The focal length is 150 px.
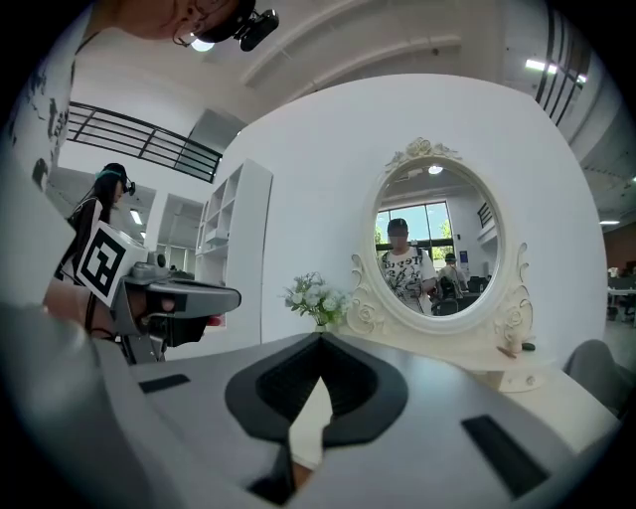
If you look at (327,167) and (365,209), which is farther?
(327,167)

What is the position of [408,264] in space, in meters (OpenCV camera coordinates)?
(0.317, 0.029, 0.489)

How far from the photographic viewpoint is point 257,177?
1003 millimetres

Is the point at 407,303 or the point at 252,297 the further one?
the point at 252,297

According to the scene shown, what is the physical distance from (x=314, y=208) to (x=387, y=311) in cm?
60.2

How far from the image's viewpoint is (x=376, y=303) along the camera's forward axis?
0.504 metres

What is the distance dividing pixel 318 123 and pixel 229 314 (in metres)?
1.439

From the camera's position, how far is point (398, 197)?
1.740 feet

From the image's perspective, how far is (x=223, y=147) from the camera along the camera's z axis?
9.249 ft

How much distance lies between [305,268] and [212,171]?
11.204 ft

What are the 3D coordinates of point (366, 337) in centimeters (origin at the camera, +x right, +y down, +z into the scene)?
(17.2, 29.9, 50.5)

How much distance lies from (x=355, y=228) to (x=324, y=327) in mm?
434

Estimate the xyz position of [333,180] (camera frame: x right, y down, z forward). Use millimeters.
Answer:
(71, -400, 733)

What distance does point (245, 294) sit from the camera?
89.4cm

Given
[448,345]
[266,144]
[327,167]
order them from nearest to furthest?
[448,345] < [327,167] < [266,144]

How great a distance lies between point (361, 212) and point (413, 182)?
0.811 feet

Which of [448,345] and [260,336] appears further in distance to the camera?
[260,336]

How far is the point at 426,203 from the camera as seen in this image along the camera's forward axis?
1.572ft

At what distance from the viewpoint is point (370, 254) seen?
1.762 ft

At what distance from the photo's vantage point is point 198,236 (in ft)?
4.687

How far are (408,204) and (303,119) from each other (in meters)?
1.208

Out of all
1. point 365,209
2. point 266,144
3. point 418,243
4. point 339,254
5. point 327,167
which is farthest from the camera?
point 266,144

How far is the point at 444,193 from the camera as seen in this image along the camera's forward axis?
439 millimetres
